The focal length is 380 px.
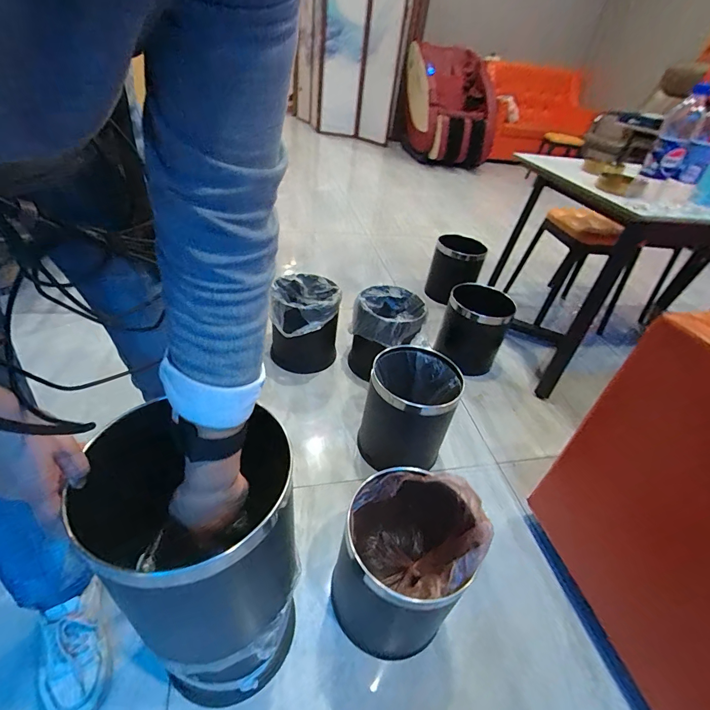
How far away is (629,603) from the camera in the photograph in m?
1.027

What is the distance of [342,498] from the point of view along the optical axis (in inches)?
36.40

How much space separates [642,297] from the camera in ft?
6.464

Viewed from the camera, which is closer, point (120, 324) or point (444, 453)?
point (120, 324)

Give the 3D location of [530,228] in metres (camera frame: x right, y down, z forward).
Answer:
(0.867, -0.623, 1.883)

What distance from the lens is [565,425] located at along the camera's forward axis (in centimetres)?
122.4

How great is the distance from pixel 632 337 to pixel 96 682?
241.2 cm

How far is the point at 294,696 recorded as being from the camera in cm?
63.6

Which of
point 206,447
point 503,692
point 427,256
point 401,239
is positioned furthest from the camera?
point 401,239

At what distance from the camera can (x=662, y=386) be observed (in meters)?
0.720

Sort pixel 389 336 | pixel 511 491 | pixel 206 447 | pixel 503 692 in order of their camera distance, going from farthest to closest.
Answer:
pixel 389 336
pixel 511 491
pixel 503 692
pixel 206 447

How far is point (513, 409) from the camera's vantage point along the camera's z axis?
4.089 ft

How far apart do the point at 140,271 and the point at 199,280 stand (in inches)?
10.36

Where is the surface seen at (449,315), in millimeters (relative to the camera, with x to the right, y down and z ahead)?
(397, -165, 1606)

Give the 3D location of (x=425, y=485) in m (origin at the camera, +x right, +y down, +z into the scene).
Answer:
(0.144, 0.269, 0.784)

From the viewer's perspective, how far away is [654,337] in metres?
0.679

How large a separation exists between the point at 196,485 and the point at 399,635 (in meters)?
0.591

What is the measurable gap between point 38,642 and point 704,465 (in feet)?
4.026

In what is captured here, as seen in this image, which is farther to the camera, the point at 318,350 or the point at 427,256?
the point at 427,256

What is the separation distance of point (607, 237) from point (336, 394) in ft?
3.627

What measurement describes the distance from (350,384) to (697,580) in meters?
0.960

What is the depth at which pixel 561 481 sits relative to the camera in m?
1.183

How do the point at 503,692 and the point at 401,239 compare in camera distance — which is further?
the point at 401,239
